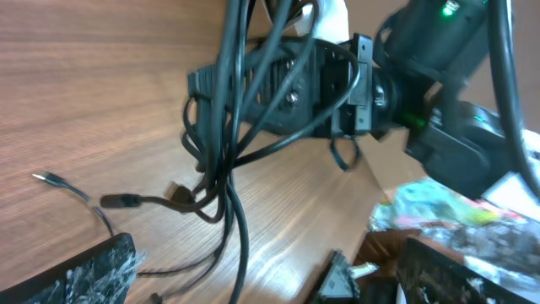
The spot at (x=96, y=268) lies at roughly 7cm from the camera.
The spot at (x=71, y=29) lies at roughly 35cm from the camera.
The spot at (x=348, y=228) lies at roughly 65cm from the camera.
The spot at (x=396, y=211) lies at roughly 237cm from the camera.
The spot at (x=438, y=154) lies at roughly 21cm from the camera.
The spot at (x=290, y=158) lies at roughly 58cm from the camera.
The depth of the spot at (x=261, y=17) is 71cm.
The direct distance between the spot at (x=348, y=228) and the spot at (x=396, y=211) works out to 198cm.
